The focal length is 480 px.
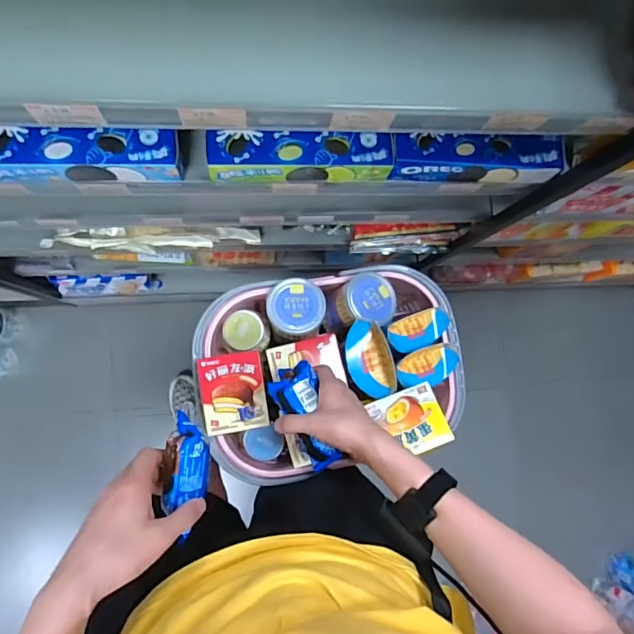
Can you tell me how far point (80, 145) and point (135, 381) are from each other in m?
1.178

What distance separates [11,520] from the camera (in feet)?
4.802

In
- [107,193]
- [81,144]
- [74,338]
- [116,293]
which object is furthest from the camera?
[74,338]

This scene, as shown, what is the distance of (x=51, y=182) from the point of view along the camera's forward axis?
553mm

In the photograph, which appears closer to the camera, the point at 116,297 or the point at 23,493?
the point at 116,297

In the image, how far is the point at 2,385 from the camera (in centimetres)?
140.5

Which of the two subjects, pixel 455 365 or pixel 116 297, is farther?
pixel 116 297

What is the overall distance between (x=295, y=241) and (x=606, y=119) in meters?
0.572

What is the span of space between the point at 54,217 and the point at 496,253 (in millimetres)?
969

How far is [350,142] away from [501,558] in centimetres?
45.2

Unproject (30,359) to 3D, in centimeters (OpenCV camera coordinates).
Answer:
(-84.3, 12.5, 142.9)

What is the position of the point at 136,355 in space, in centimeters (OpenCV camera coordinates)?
(-57.6, 12.4, 154.5)

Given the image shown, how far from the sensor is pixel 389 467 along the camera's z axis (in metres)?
0.499

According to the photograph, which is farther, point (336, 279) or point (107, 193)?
point (336, 279)

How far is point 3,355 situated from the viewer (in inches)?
54.12

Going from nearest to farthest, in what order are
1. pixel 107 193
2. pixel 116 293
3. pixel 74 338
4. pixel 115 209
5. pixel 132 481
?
1. pixel 132 481
2. pixel 107 193
3. pixel 115 209
4. pixel 116 293
5. pixel 74 338

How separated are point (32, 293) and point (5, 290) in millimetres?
67

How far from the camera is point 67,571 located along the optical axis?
1.280ft

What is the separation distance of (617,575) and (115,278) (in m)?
1.795

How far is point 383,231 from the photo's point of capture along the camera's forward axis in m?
0.878

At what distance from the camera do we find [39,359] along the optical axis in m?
1.444

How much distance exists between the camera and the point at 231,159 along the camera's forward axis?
0.534m

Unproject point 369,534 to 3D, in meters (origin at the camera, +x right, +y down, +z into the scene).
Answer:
(0.058, 0.239, 0.527)
